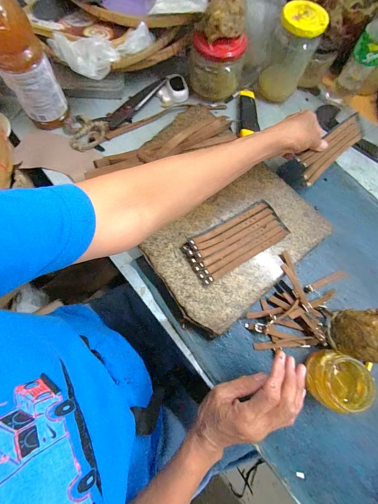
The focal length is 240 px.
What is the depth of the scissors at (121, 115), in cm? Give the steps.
Edges: (70, 144), (167, 79)
True size parallel to the image plane ≈ 22.6 cm
Size in the image = sqrt((167 - 70)^2 + (144 - 79)^2) = 117 px
Distance from the camera = focal length * true size / size in the image = 240 * 22.6 / 117 = 46.4 cm
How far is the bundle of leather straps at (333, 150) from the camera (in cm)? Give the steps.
Edges: (303, 175), (362, 129)
True size parallel to the image plane ≈ 12.1 cm
Size in the image = sqrt((362 - 303)^2 + (175 - 129)^2) = 75 px
Distance from the camera = focal length * true size / size in the image = 240 * 12.1 / 75 = 38.7 cm
